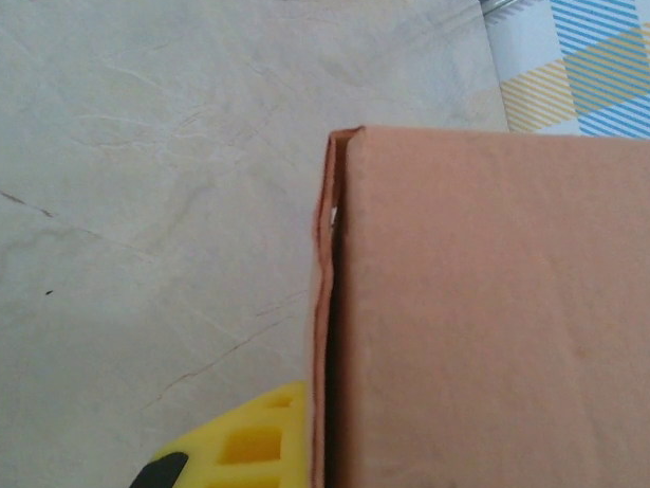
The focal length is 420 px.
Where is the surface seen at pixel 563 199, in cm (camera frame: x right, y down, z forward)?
(3.4, -0.6, 5.9)

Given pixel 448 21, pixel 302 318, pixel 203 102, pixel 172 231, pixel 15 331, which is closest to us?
pixel 15 331

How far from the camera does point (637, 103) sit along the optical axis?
0.54 m

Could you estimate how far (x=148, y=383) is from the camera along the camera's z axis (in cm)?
12.9

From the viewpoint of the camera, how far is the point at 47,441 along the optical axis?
0.11m

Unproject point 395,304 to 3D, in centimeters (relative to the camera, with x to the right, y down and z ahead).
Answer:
(0.9, 0.7, 5.1)

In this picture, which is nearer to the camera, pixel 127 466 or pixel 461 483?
pixel 461 483

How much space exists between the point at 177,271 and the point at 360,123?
6.46 inches

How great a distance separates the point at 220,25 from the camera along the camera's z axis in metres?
0.18

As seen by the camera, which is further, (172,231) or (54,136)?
(172,231)

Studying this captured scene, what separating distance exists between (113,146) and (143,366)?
7.2 cm

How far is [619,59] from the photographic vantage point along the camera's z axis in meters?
0.55

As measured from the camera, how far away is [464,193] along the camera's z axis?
58 millimetres

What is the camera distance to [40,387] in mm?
107

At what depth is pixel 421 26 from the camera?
38.0 cm

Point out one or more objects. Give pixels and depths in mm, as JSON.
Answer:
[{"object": "box", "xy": [494, 311], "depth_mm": 51}]

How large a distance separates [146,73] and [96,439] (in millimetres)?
122

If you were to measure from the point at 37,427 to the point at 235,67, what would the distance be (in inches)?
6.05
